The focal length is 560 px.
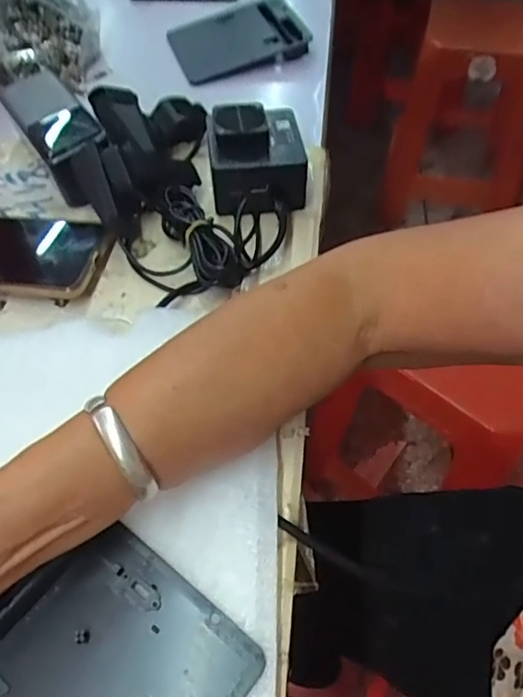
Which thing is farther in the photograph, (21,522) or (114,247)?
(114,247)

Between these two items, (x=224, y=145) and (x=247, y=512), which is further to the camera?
(x=224, y=145)

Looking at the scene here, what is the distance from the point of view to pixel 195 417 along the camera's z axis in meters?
0.259

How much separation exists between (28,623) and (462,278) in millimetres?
255

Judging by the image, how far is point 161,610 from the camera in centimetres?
26.4

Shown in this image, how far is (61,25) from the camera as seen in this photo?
576mm

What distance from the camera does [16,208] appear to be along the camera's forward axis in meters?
0.456

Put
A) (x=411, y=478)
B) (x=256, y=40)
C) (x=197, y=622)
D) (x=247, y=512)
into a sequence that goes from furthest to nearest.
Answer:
(x=411, y=478), (x=256, y=40), (x=247, y=512), (x=197, y=622)

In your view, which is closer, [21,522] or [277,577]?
[21,522]

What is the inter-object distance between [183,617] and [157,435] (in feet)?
0.290

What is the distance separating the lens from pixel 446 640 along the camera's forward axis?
473 millimetres

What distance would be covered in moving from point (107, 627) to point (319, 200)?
334 mm

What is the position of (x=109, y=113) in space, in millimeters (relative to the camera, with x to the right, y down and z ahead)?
(-125, -193, 457)

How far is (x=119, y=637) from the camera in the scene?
0.259 m

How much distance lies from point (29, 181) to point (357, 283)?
1.138ft

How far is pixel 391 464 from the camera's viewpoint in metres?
1.187

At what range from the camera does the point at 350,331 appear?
276mm

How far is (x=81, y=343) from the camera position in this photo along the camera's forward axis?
1.156 feet

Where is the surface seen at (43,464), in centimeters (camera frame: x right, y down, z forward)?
(-9.1, 4.8, 23.4)

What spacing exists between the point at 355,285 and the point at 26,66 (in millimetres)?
473

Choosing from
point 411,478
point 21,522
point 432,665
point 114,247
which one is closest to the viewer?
point 21,522

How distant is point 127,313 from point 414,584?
1.107 ft

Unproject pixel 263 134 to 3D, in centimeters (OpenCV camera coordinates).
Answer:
(0.1, -16.0, 41.6)
